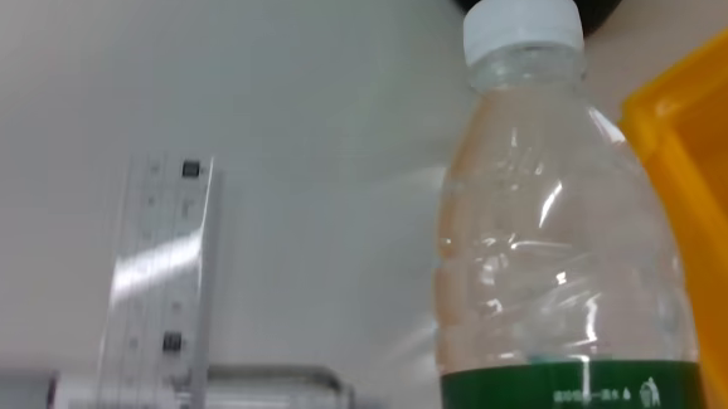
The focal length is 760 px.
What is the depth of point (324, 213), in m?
0.259
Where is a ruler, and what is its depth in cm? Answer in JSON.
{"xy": [153, 358], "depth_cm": 22.7}
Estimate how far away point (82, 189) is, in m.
0.248
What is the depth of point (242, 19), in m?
0.286
